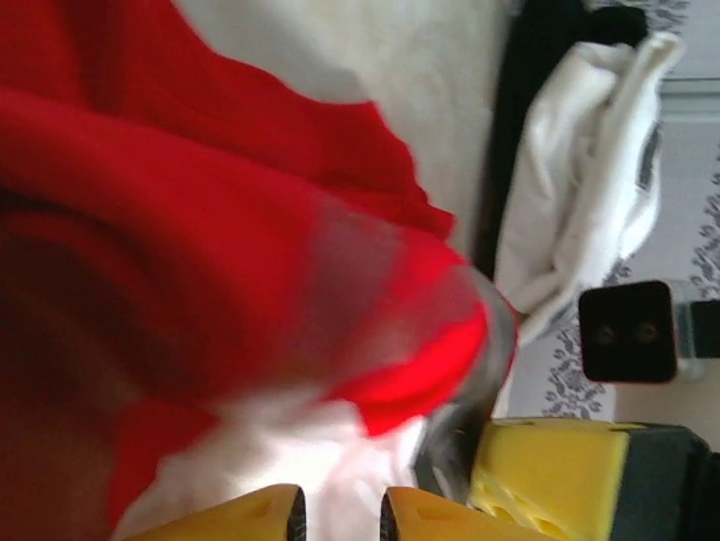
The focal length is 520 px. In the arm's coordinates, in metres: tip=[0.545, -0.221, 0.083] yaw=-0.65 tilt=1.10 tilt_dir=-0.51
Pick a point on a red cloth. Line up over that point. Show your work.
Red cloth: pixel (56, 89)
Where the gripper would land: (115, 429)
Offset right in the picture ≈ -0.004 m
Offset up in the picture ≈ 0.073 m
Picture right, in the arm's axes = (cos(yaw), sin(yaw)) = (cos(-0.65), sin(-0.65)) = (0.796, -0.605)
Picture up, in the arm's axes = (-sin(yaw), cos(yaw)) = (0.605, 0.796)
Move = offset right × picture right + offset up × picture up = -0.004 × (0.796, -0.605) + 0.073 × (0.605, 0.796) = (0.041, 0.061) m
New position = tip + move = (0.545, -0.221) + (0.041, 0.061) = (0.586, -0.160) m
Length of the move = √(0.041² + 0.061²) = 0.073 m
Lined up already (within 0.02 m)? 0.073 ≥ 0.02, so no
